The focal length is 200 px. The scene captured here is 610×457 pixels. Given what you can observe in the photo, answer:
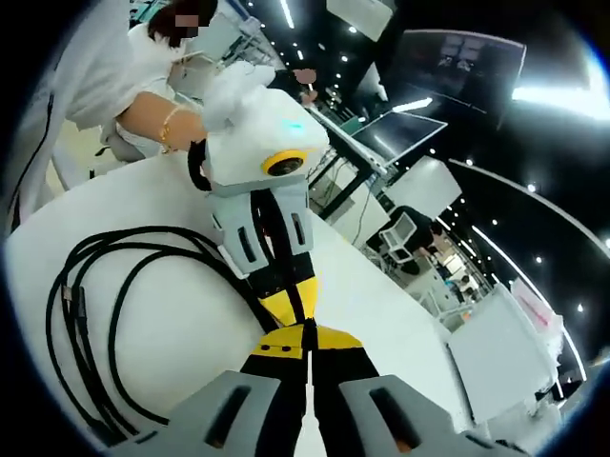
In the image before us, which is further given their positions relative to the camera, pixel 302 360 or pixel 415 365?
pixel 415 365

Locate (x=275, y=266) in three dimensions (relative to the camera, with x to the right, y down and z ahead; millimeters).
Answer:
(-31, 29, 154)

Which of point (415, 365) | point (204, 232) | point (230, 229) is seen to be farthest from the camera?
point (415, 365)

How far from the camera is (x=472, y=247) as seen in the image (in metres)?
4.76

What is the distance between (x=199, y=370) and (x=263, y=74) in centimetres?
19.0

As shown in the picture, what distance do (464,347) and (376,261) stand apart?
9.266ft

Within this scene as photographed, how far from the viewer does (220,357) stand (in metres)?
0.11

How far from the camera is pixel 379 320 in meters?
0.31

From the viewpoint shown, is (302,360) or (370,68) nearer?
(302,360)

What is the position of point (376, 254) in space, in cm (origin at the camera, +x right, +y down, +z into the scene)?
(103.6, 44.2, 329.5)

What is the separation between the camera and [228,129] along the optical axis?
0.10 m

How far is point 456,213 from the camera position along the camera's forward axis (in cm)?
504.3

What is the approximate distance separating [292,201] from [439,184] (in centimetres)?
526.7

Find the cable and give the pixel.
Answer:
(133, 232)

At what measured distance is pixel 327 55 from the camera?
3664mm

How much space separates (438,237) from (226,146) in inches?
146.23

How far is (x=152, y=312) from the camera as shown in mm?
93

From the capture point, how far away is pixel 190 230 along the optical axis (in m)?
0.16
